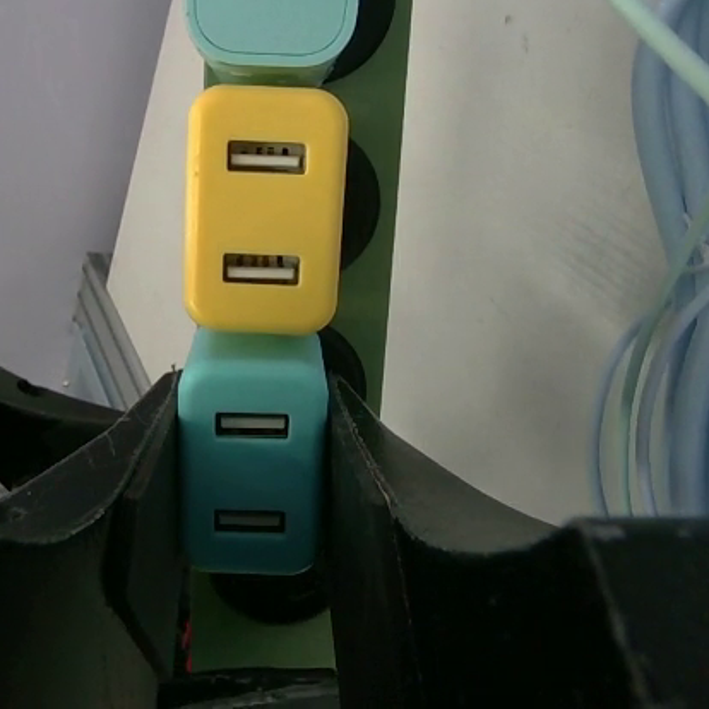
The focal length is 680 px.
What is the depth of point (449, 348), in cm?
25.6
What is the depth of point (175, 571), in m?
0.122
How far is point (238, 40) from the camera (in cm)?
10.2
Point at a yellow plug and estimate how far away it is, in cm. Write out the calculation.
Pixel: (268, 144)
Endpoints: (260, 331), (269, 88)
Size in pixels = √((269 - 260)² + (331 - 88)²) = 243 px
Actual size ≈ 3.8 cm
Depth = focal length × actual size / size in pixels = 680 × 3.8 / 243 = 10.6 cm
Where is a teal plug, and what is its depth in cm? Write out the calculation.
Pixel: (252, 391)
Endpoints: (180, 448), (322, 457)
Size in pixels = √((322 - 180)² + (457 - 448)²) = 142 px
Actual size ≈ 2.4 cm
Depth = focal length × actual size / size in pixels = 680 × 2.4 / 142 = 11.5 cm
